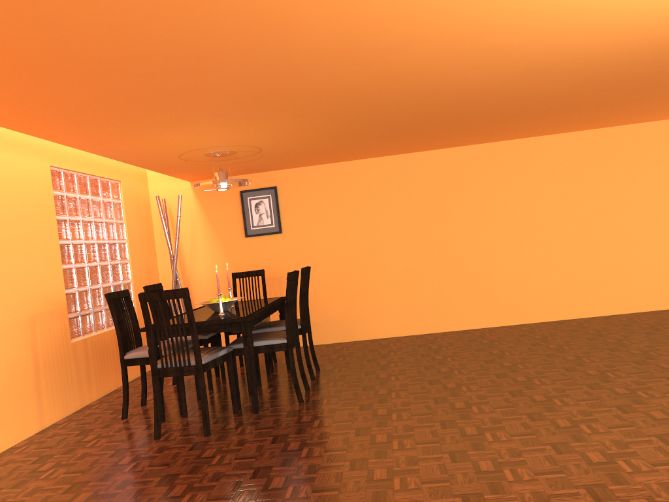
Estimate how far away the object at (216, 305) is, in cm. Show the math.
Opposite edges: (199, 302), (238, 300)
True size ≈ 26.3 cm
Size in the image = √((238 − 199)² + (302 − 300)²) = 39 px
Focal length ≈ 580 px
Depth = focal length × true size / size in the image = 580 × 26.3 / 39 = 391.1 cm
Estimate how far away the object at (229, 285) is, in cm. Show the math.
Opposite edges: (227, 263), (231, 298)
True size ≈ 26.6 cm
Size in the image = √((231 − 227)² + (298 − 263)²) = 35 px
Depth = focal length × true size / size in the image = 580 × 26.6 / 35 = 440.8 cm
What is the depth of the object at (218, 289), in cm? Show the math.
Opposite edges: (216, 266), (221, 315)
True size ≈ 31.9 cm
Size in the image = √((221 − 216)² + (315 − 266)²) = 49 px
Depth = focal length × true size / size in the image = 580 × 31.9 / 49 = 377.6 cm
